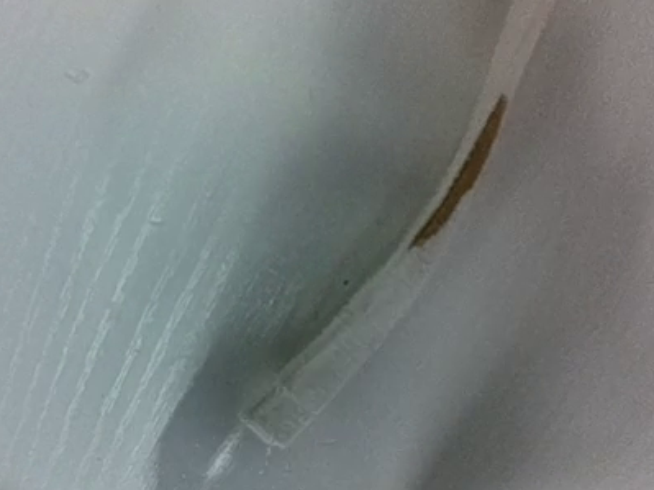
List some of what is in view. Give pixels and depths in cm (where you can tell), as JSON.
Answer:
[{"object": "table", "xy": [58, 148], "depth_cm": 10.1}, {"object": "tie", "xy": [358, 331]}]

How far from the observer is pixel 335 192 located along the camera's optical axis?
96 mm

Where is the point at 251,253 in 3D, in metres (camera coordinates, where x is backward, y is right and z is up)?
(-0.098, -0.013, -0.001)

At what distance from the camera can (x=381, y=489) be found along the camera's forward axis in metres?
0.099

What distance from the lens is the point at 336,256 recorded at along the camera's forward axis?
0.316 feet

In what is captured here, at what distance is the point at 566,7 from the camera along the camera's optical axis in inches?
3.47

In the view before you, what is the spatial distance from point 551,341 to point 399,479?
1.47 inches

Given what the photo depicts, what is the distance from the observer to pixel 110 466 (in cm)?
10.5

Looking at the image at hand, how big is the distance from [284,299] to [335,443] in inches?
1.12

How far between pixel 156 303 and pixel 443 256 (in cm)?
5.2

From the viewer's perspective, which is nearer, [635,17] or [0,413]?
[635,17]

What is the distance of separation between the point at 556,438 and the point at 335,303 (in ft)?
0.159

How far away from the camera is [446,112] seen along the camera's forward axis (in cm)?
9.2

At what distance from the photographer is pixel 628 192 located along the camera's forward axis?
0.090 meters

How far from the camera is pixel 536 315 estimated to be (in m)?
0.093

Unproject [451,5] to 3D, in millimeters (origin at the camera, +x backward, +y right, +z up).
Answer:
(-91, 22, 41)
